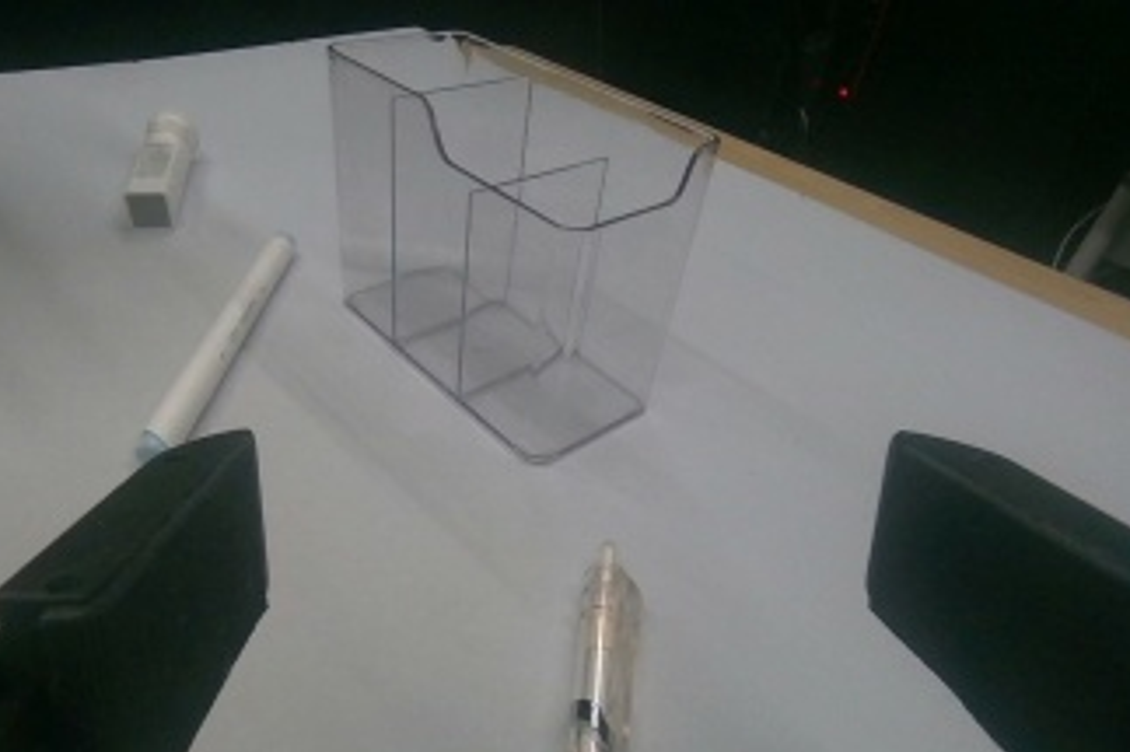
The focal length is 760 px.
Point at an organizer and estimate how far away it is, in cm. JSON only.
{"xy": [495, 204], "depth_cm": 21.8}
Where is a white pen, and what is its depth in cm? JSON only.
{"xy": [201, 376], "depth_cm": 26.1}
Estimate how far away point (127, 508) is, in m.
0.072
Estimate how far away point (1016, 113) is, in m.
1.522
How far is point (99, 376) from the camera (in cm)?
27.3
